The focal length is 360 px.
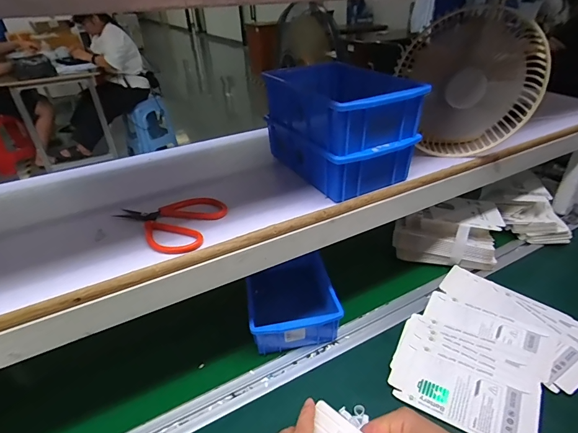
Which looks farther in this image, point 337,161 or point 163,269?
point 337,161

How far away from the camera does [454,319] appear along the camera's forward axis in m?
0.539

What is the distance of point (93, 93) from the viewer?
7.876 ft

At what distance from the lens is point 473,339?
0.513 meters

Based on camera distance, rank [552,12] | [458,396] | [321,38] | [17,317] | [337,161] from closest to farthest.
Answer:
1. [17,317]
2. [337,161]
3. [458,396]
4. [321,38]
5. [552,12]

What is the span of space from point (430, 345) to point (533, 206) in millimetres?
414

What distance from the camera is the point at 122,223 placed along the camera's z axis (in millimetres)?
415

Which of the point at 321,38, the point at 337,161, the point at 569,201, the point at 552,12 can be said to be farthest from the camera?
the point at 552,12

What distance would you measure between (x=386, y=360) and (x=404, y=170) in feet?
0.874

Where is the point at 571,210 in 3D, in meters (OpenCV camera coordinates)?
(0.622, -0.013, 0.777)

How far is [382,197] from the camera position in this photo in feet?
1.555

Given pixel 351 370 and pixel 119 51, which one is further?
pixel 119 51

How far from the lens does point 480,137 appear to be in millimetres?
555

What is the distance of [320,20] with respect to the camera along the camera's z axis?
1105mm

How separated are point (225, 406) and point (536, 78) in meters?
0.598

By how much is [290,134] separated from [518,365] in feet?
1.435

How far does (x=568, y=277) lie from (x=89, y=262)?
2.590 feet

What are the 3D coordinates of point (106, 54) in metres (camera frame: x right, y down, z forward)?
(-1.196, -1.065, 2.407)

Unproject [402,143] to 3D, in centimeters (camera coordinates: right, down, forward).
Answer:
(13.7, -8.8, 43.0)

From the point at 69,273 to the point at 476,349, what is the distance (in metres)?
0.522

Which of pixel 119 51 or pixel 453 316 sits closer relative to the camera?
pixel 453 316

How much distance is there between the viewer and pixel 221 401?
47.1 cm

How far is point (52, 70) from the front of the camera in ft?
7.468
